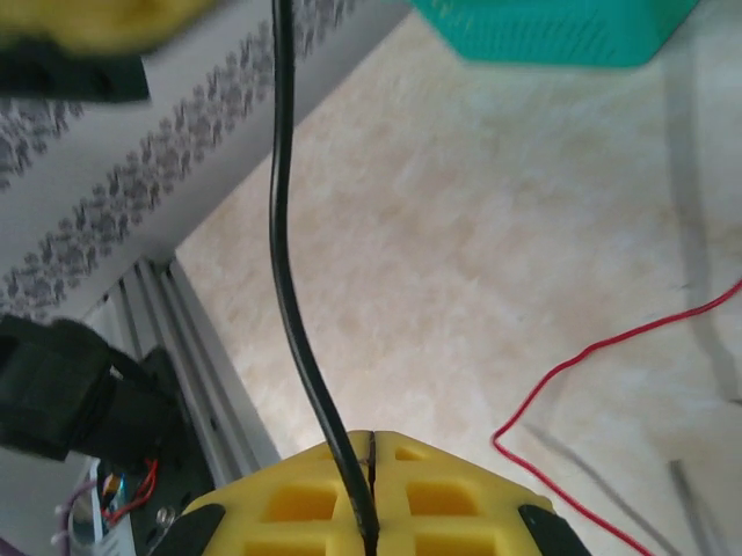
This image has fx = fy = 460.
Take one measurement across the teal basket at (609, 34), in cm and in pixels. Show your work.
Real size ≈ 19.4 cm
Edges: (439, 33), (671, 33)
Size in pixels = 671 - 439 = 232 px
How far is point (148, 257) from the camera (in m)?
0.64
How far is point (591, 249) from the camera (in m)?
0.28
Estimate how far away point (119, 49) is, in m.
0.07
